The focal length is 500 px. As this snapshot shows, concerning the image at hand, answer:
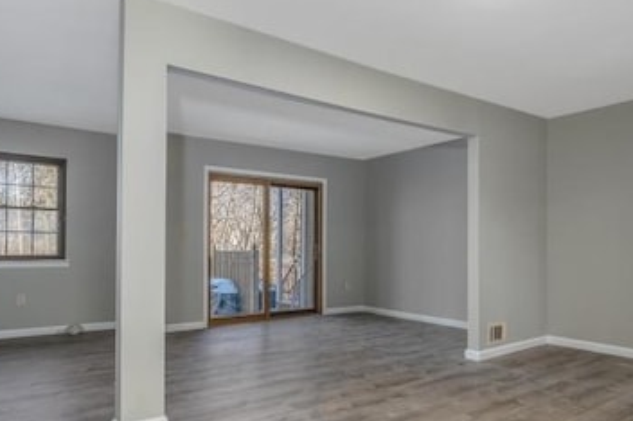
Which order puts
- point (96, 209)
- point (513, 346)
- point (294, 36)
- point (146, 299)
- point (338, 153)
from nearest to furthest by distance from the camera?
1. point (146, 299)
2. point (294, 36)
3. point (513, 346)
4. point (96, 209)
5. point (338, 153)

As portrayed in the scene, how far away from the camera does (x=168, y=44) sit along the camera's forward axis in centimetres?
298

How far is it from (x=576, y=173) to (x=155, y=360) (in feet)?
14.5

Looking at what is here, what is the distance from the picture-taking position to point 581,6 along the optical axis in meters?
2.87

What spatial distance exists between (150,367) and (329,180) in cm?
514

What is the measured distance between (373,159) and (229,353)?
162 inches

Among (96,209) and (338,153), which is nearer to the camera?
(96,209)

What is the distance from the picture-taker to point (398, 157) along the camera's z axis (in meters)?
7.37

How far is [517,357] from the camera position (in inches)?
179

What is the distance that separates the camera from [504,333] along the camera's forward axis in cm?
471

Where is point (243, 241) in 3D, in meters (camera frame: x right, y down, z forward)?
(-0.99, 0.46, 6.98)

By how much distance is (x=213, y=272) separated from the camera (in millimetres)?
6694

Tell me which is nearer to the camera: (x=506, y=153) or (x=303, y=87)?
(x=303, y=87)

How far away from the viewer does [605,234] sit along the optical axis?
4719 mm

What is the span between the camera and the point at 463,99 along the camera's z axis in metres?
4.57

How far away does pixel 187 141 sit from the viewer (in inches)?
257

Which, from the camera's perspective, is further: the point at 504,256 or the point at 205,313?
the point at 205,313

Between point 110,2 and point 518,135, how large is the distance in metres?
3.84

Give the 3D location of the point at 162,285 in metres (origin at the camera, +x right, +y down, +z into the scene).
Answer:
(-0.88, 0.44, 2.90)

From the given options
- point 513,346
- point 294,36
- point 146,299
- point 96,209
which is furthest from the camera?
point 96,209

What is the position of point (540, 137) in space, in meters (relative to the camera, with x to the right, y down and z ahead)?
(2.42, -0.77, 5.28)

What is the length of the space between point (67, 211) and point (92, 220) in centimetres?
29

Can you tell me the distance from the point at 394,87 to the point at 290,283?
4019 millimetres
